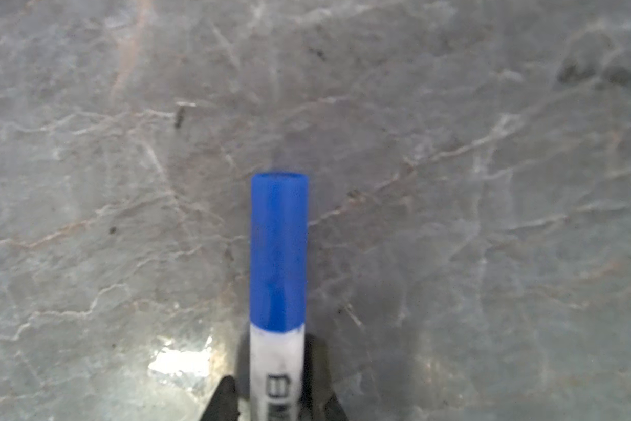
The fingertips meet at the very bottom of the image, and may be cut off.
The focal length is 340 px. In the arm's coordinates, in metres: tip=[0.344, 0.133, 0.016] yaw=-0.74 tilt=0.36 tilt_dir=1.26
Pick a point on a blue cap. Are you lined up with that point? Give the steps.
Blue cap: at (273, 232)
Going straight down, the gripper lands at: (270, 395)
Offset right in the image ≈ 0.002 m
Offset up in the image ≈ 0.045 m
Image right, in the arm's axes = (cos(yaw), sin(yaw)) = (cos(-0.74), sin(-0.74)) = (0.738, -0.674)
Image up, in the arm's axes = (-sin(yaw), cos(yaw)) = (0.674, 0.738)
Move = offset right · image right + offset up · image up = 0.002 · (0.738, -0.674) + 0.045 · (0.674, 0.738) = (0.032, 0.032) m
Goal = tip + move = (0.344, 0.133) + (0.032, 0.032) = (0.376, 0.165) m
Length of the move = √(0.032² + 0.032²) = 0.045 m
Lined up (within 0.02 m)? 0.045 ≥ 0.02, so no
